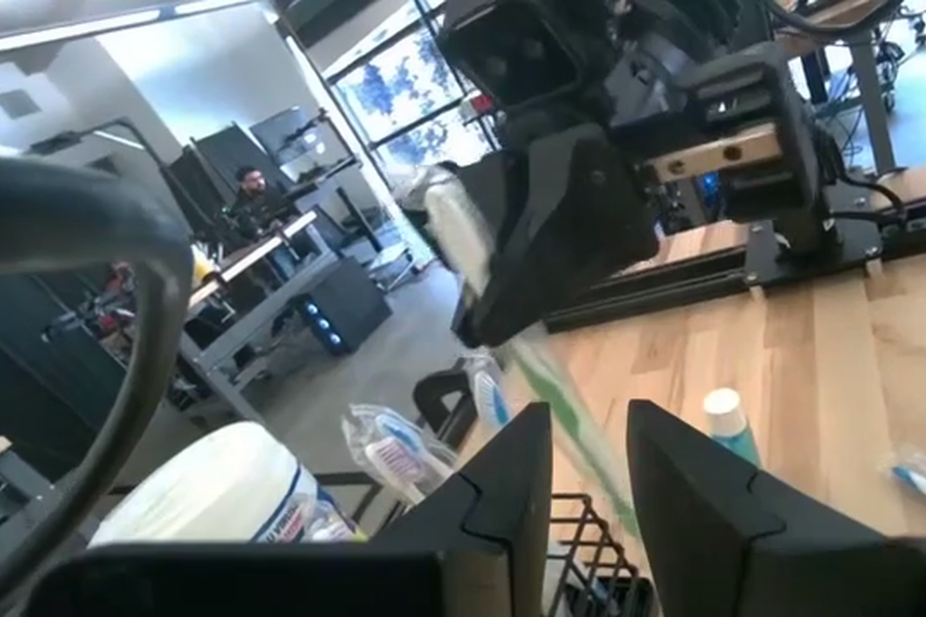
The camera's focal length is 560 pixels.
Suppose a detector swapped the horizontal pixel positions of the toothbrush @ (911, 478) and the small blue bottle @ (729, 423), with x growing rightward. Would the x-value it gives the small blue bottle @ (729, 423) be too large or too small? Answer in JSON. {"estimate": "too large"}
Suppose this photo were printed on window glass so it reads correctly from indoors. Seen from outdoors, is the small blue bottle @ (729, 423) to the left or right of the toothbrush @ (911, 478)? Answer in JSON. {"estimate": "right"}
